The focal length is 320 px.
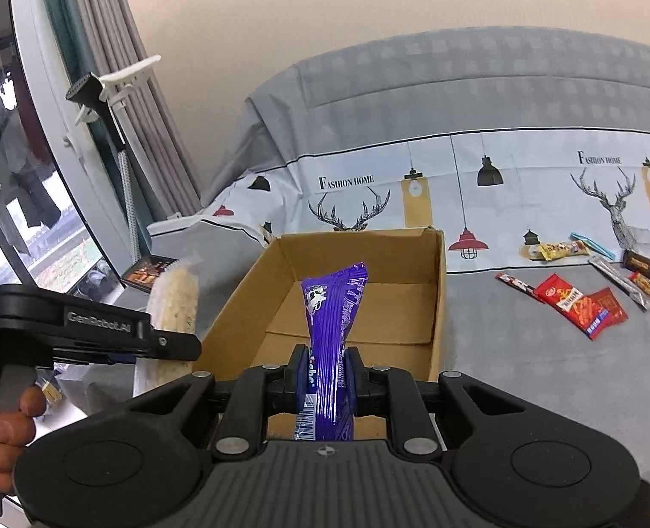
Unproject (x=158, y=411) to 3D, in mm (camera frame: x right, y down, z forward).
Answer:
(-44, 39, 70)

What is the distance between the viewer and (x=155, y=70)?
0.891m

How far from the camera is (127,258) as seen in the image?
42.79 inches

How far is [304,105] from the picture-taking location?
2.302 ft

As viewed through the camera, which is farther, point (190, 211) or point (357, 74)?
point (190, 211)

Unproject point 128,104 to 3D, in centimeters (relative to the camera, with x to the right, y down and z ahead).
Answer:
(-58.2, -48.1, 72.8)

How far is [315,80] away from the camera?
0.679m

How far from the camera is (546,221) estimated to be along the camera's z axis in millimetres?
530

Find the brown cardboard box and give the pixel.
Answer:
[437,299]

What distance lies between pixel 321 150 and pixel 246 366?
502 millimetres

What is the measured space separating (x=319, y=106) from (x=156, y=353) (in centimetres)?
69.1

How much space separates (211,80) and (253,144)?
0.358m

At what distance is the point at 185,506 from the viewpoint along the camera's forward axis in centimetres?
3.6

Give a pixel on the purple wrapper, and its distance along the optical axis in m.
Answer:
(332,316), 0.142 m

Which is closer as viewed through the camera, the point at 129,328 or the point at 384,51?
the point at 129,328

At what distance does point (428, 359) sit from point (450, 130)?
1.598ft

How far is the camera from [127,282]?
48.8cm

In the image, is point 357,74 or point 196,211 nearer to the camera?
point 357,74

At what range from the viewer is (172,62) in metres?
0.862
